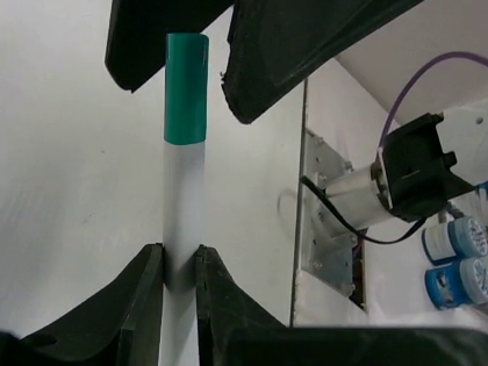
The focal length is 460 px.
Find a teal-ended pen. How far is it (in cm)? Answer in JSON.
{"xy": [186, 69], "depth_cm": 12.6}
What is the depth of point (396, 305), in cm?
59.3
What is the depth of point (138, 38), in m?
0.156
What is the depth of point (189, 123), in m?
0.131
